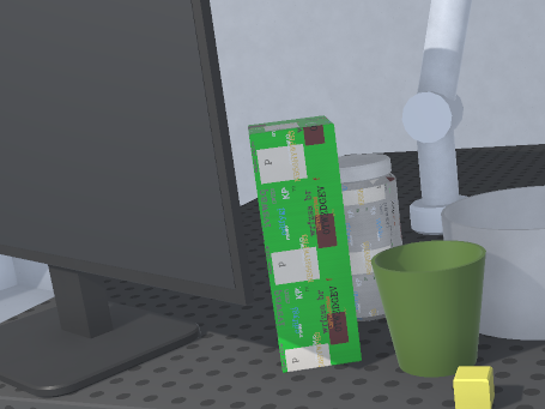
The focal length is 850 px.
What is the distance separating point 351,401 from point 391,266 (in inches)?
4.77

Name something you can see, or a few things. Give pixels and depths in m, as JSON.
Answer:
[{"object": "box", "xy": [306, 241], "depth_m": 0.677}, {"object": "monitor", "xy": [64, 112], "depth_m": 0.737}, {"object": "cup", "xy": [433, 304], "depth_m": 0.624}]

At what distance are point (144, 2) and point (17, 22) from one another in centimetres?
18.9

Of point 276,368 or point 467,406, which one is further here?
point 276,368

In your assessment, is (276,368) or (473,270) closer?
(473,270)

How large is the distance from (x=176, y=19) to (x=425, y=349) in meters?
0.300

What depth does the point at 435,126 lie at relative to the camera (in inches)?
40.93

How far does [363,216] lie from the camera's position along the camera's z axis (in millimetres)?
766

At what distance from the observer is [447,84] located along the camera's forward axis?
40.86 inches

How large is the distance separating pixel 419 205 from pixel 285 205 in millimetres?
450

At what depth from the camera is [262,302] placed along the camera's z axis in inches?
35.09

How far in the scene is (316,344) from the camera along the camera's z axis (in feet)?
2.276

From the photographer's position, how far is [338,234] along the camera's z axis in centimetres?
67.7

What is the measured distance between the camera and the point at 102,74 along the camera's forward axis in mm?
681

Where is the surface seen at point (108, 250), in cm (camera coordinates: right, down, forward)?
(-13.9, 3.9, 73.9)

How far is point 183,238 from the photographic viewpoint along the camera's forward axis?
652 mm

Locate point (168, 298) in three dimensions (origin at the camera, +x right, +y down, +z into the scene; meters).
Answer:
(-0.115, 0.104, 0.956)
